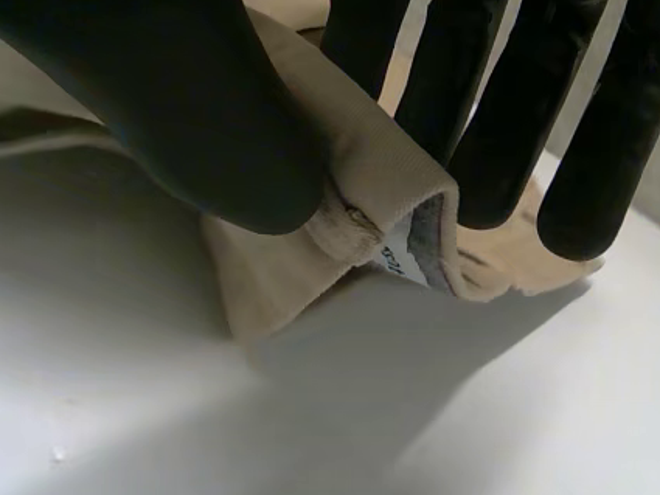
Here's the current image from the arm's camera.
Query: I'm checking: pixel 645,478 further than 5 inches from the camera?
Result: yes
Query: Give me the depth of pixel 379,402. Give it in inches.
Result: around 8.9 inches
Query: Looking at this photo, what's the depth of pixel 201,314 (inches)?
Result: around 8.8 inches
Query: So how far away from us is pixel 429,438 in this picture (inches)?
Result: around 8.7 inches
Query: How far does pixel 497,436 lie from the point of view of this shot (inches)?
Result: around 9.2 inches
